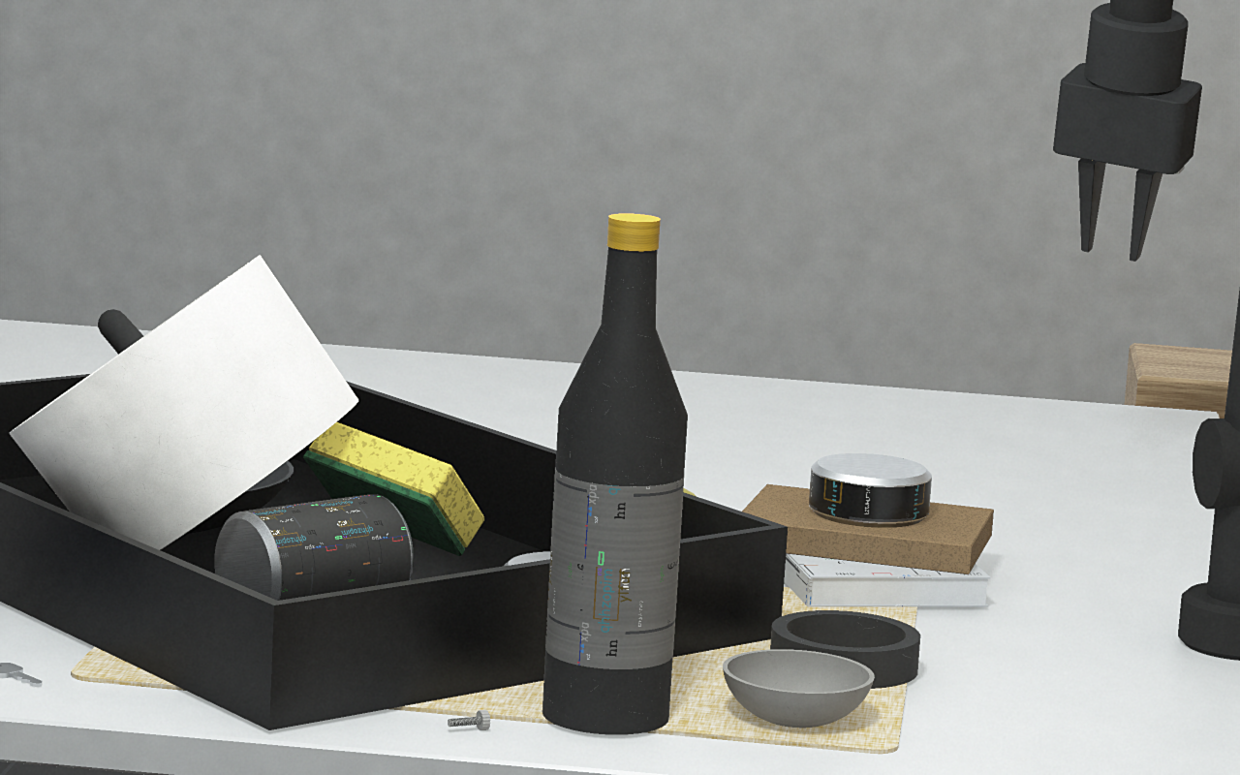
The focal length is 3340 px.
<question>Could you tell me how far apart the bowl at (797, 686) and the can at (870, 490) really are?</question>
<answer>0.30 m</answer>
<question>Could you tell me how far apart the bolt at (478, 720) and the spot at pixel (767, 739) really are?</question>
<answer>0.17 m</answer>
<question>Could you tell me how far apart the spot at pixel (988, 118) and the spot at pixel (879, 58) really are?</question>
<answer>0.21 m</answer>
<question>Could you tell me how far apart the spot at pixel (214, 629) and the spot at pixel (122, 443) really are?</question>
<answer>0.18 m</answer>
